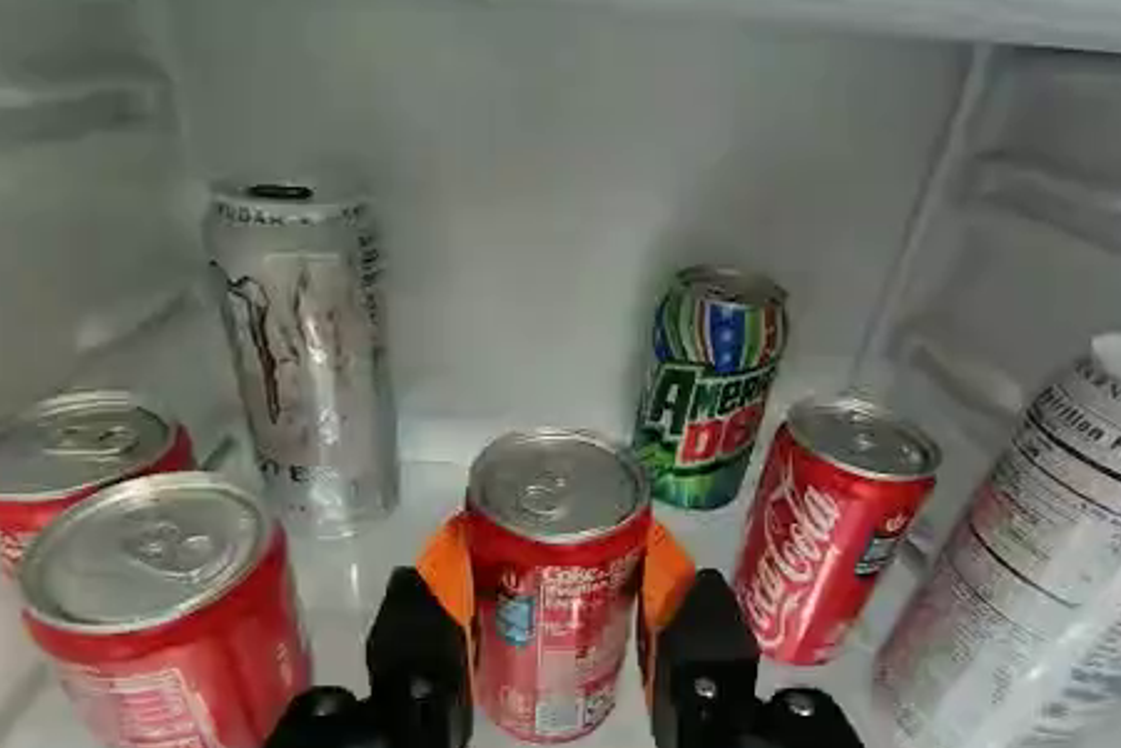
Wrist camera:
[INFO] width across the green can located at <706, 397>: 58 mm
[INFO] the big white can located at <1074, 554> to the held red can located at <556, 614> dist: 142 mm
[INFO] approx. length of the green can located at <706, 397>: 122 mm
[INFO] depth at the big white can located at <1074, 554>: 161 mm
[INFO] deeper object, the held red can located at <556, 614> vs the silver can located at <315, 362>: the silver can
